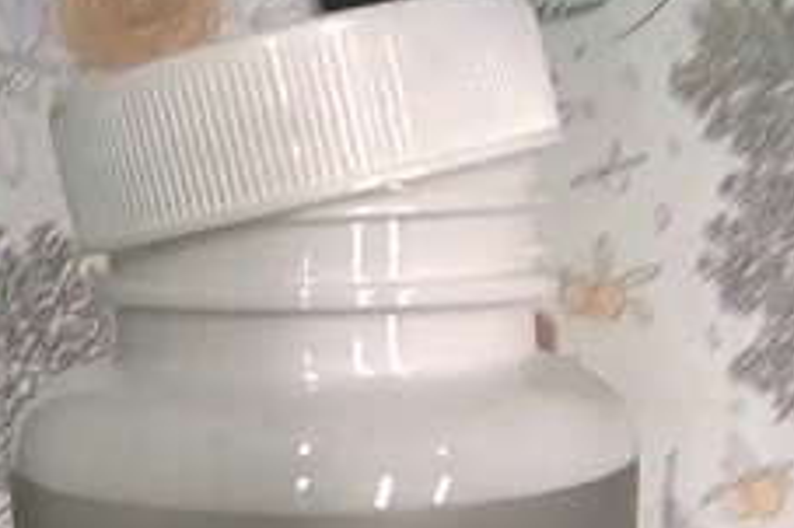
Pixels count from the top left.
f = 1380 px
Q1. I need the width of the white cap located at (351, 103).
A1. roughly 0.011 m

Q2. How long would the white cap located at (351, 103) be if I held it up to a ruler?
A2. It comes to about 0.036 m.

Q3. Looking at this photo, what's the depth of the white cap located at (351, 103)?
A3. 0.090 m, roughly.

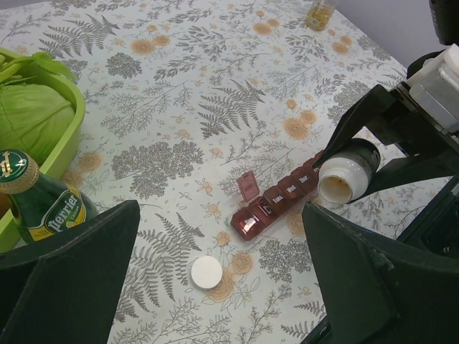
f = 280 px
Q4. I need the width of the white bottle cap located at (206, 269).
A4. roughly 0.037 m

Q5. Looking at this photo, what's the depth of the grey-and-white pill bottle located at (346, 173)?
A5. 0.275 m, roughly.

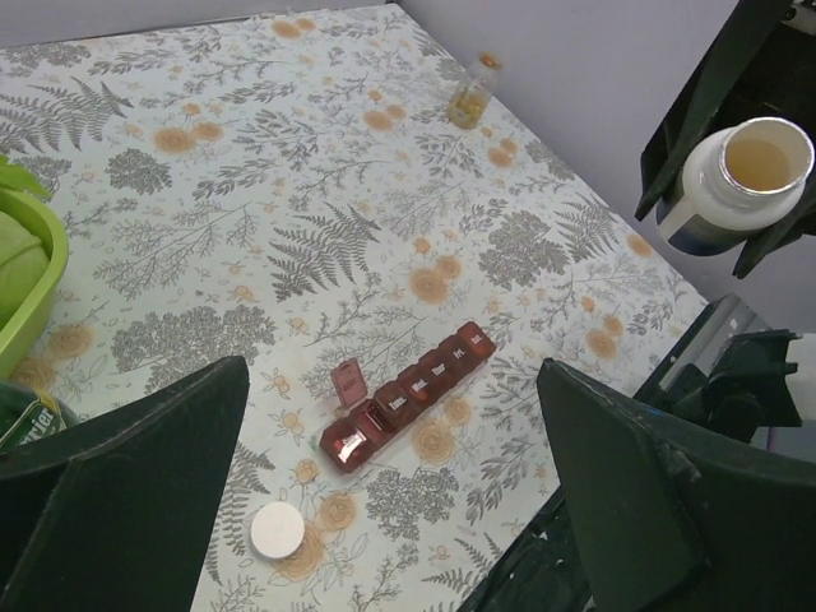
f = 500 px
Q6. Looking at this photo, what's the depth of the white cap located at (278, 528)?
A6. 0.359 m, roughly.

